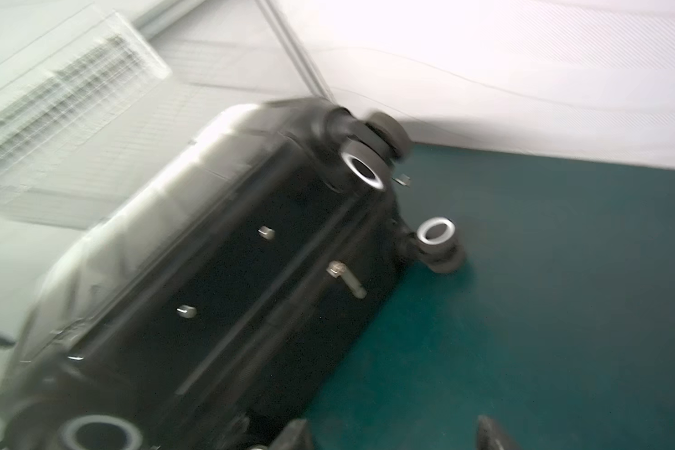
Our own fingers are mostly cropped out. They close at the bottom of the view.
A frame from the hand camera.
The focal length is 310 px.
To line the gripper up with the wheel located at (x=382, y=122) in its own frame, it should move 0.1in to the left and 2.8in up.
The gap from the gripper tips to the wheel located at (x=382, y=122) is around 12.1in.
